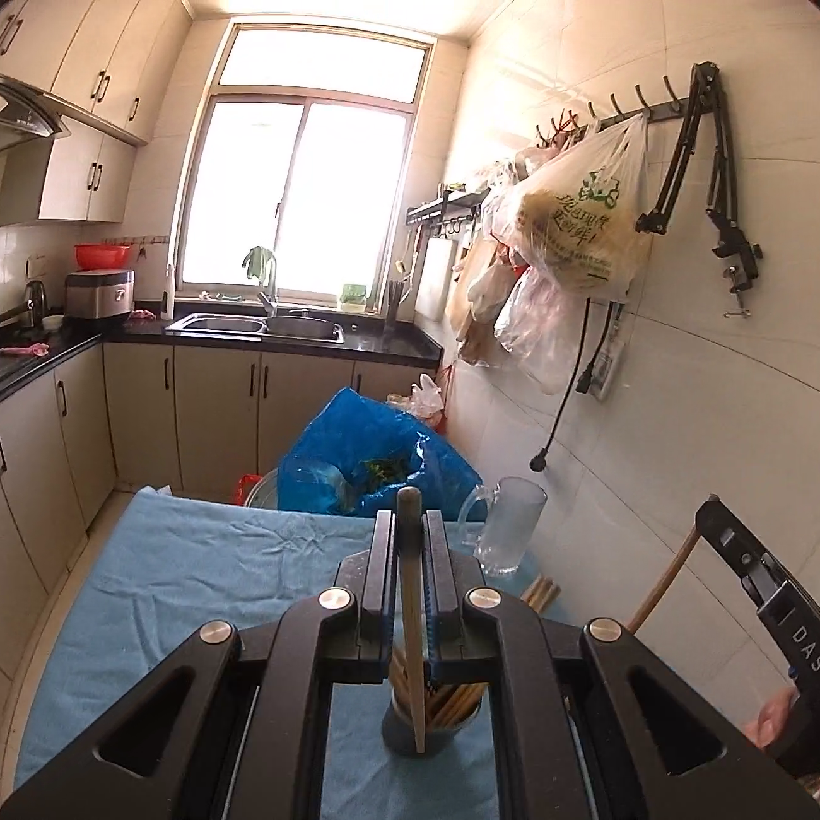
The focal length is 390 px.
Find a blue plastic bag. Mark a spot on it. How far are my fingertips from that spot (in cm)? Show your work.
Where the fingertips would meet: pixel (409, 523), depth ≈ 13.1 cm
Blue plastic bag: pixel (363, 461), depth ≈ 93.3 cm
Forward = object depth − fingertip depth = 93.3 − 13.1 = 80.2 cm
Right of the fingertips ≈ -11.2 cm
Down from the fingertips ≈ 6.0 cm
Distance = √(forward² + right² + down²) = √(80.2² + (-11.2)² + 6.0²) = 81.2 cm
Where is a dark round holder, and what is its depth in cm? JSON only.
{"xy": [433, 732], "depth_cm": 25.2}
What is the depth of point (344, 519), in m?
0.652
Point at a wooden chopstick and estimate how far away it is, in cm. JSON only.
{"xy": [414, 638], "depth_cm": 11.5}
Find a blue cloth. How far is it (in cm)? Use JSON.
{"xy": [193, 568], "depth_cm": 45.9}
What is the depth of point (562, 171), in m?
0.493
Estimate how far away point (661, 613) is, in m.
0.449
